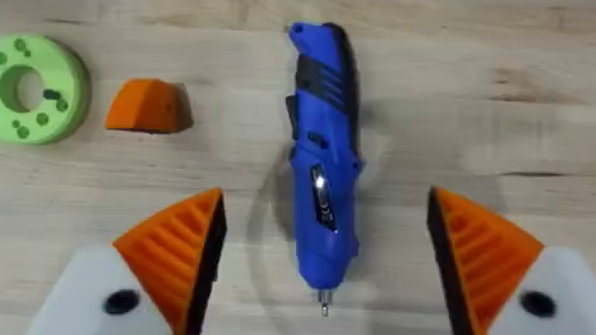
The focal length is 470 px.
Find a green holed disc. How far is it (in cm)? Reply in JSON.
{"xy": [21, 54], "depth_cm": 36.7}
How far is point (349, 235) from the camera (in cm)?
35.0
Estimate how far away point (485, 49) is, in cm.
37.8
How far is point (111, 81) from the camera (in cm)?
38.7
